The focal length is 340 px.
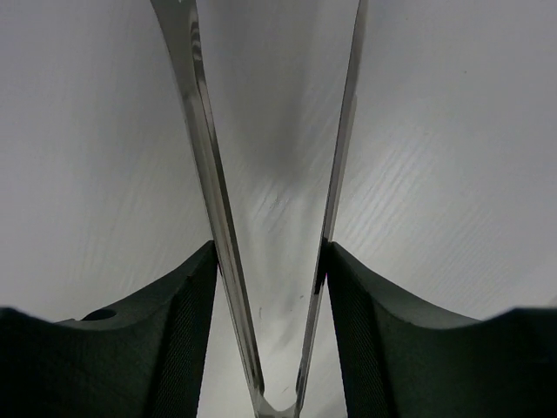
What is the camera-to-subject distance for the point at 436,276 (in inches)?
7.75

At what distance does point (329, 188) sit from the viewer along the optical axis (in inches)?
6.61

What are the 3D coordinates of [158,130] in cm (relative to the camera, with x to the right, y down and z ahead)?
(-5.4, -3.6, 15.3)

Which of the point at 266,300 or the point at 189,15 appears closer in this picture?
the point at 189,15

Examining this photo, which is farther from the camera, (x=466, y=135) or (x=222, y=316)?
(x=222, y=316)

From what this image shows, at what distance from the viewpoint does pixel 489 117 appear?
0.152 m

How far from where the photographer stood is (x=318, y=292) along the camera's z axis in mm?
199

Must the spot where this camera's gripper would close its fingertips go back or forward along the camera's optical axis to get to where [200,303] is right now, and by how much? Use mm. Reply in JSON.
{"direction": "back", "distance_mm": 40}

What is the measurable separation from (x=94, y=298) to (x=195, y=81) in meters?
0.143

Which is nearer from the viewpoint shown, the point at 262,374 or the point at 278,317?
the point at 278,317

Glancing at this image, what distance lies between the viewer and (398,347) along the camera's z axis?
64 millimetres

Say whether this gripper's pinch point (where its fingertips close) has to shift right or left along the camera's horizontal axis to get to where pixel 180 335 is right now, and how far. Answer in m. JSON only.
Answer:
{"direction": "left", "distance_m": 0.022}

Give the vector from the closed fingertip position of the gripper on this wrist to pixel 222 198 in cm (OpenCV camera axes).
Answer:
(-2.5, -2.5, 2.1)

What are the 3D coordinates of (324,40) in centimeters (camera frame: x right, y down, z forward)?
(1.8, -6.8, 13.6)

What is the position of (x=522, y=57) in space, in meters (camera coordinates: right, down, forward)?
(0.101, -0.064, 0.140)

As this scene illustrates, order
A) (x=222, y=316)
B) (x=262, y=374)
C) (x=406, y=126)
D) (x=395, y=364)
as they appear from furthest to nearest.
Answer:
1. (x=262, y=374)
2. (x=222, y=316)
3. (x=406, y=126)
4. (x=395, y=364)

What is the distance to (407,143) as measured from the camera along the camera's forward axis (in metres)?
0.157

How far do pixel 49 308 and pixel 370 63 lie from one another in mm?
225

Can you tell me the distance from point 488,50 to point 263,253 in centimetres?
13.9

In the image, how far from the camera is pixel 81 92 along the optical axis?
14.5cm

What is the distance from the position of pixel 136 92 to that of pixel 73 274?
114 mm

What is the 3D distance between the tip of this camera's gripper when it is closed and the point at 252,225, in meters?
0.032

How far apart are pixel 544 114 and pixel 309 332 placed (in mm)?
170

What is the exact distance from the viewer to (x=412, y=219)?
0.177 m

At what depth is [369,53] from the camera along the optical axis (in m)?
0.138

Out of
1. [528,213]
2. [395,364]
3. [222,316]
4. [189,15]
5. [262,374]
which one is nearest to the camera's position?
[395,364]

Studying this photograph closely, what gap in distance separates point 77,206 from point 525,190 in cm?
22.6
